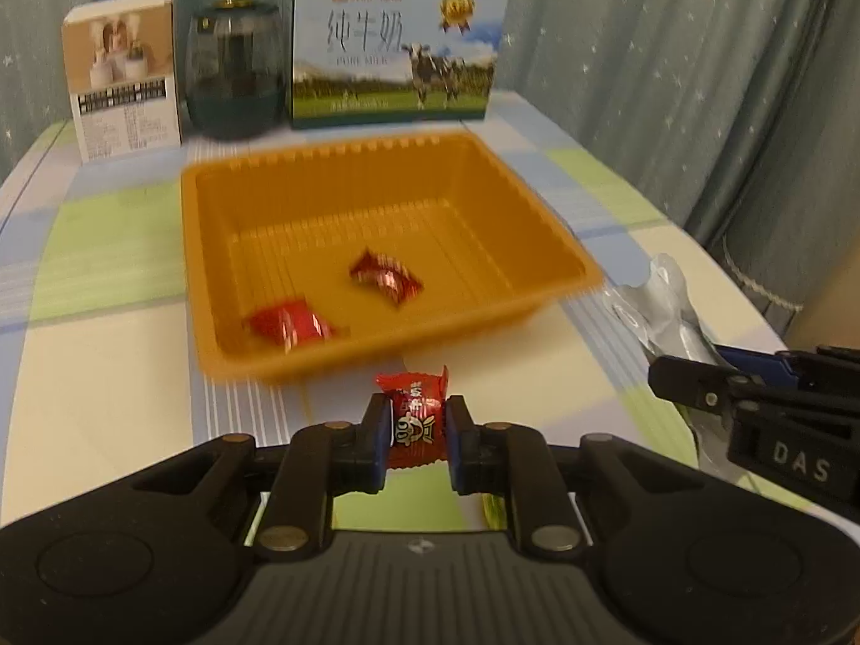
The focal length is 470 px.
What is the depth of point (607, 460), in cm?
8.4
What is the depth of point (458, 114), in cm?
61.5
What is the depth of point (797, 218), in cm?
95.8
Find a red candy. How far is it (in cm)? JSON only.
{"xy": [413, 417], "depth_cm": 14.2}
